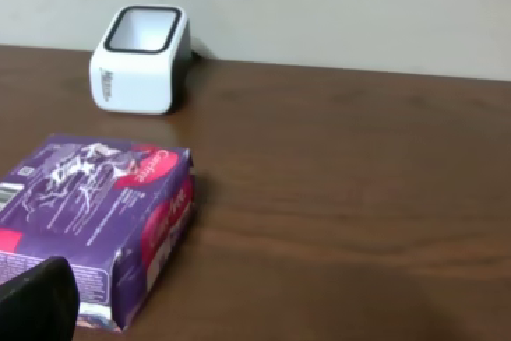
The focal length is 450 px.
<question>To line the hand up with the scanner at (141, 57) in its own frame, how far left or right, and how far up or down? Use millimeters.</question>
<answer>Left 159mm, down 56mm.</answer>
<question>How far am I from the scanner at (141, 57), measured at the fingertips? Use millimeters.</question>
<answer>413mm.</answer>
